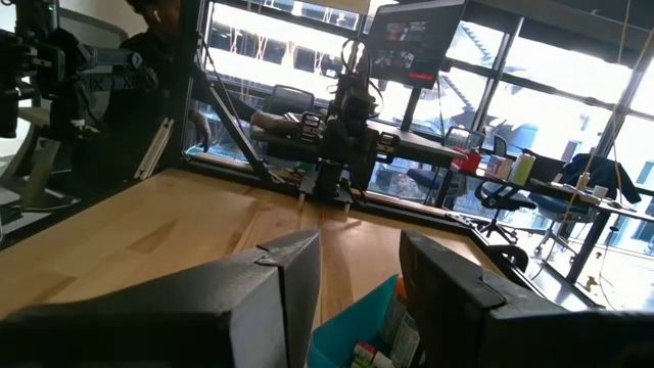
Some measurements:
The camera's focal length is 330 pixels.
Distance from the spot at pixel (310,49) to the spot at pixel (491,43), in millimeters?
1882 millimeters
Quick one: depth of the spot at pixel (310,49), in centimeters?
330.3 centimeters
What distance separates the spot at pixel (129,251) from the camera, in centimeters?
41.3 centimeters
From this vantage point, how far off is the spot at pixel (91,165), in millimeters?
670 millimeters
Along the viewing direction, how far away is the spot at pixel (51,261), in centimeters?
36.2 centimeters
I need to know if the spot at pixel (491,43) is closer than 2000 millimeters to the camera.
no
